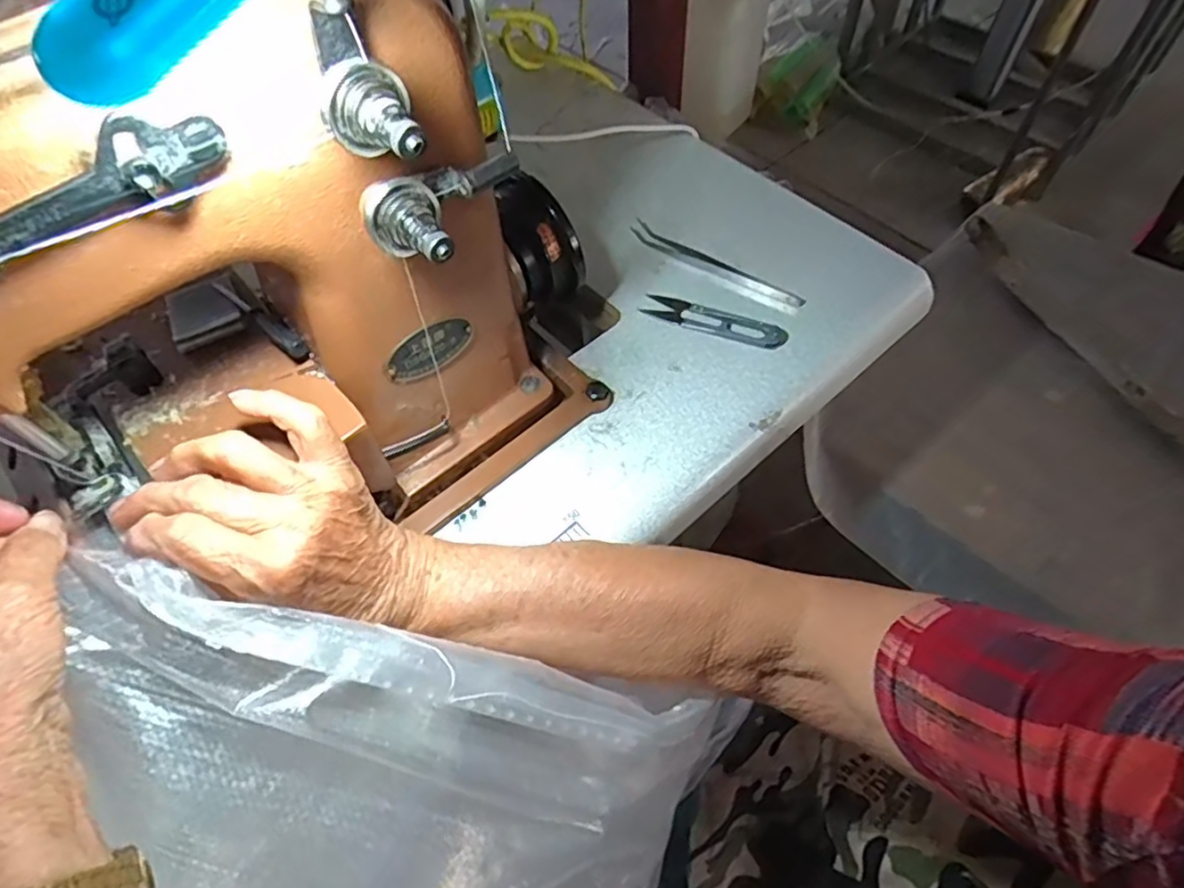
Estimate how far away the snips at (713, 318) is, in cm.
47.9
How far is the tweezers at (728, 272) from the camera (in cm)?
51.1
